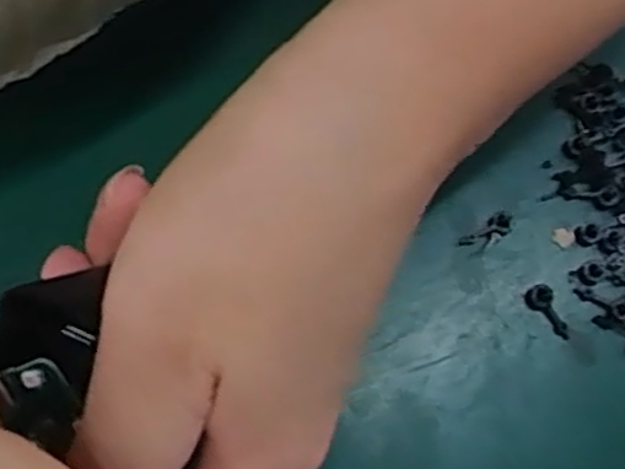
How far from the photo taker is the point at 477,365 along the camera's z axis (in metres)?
0.25

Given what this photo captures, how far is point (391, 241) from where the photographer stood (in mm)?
149

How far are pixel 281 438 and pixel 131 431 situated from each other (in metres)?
0.03

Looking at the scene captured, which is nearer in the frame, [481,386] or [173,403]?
[173,403]

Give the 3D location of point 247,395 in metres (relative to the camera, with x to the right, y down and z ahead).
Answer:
(-0.011, 0.027, 0.141)

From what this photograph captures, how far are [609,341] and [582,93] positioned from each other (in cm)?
8.0

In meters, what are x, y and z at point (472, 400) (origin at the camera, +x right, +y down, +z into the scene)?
(0.046, 0.048, 0.244)

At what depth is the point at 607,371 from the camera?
0.821 ft

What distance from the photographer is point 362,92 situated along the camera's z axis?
5.62 inches

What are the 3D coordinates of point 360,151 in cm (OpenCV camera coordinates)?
(0.8, -1.4, 14.0)

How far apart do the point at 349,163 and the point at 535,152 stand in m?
0.15

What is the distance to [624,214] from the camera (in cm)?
25.9

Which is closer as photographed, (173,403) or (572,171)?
(173,403)

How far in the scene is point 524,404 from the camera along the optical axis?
0.24 metres

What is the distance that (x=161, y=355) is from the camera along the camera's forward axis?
0.13 metres

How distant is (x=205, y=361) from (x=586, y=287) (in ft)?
0.52

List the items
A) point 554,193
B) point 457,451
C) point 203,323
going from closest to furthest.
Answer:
point 203,323
point 457,451
point 554,193

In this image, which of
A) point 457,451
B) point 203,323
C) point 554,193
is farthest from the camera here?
point 554,193

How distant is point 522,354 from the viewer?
0.814 feet

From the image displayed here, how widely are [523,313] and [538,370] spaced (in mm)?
17

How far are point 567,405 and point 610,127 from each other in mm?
89

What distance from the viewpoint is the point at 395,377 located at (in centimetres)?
24.2
